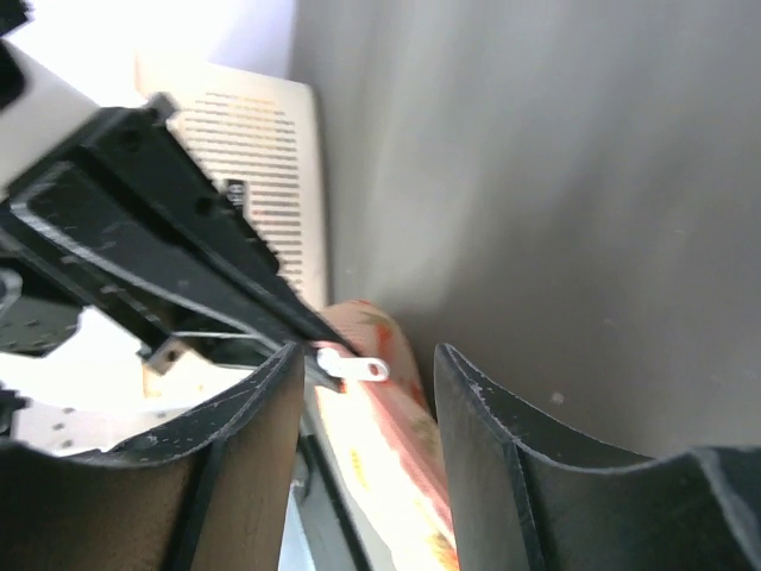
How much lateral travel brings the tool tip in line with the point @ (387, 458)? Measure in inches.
Right: 0.2 inches.
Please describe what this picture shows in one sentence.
A blurry close-up view shows a grey surface on the right, a black elongated mechanical object on the left, a pale slatted panel behind it, and a patterned red, yellow and cream item between two gripper fingers.
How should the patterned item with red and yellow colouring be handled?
Gently, keeping clear of the black object.
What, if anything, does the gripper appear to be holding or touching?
Nothing is clearly held; a patterned item lies between the fingers.
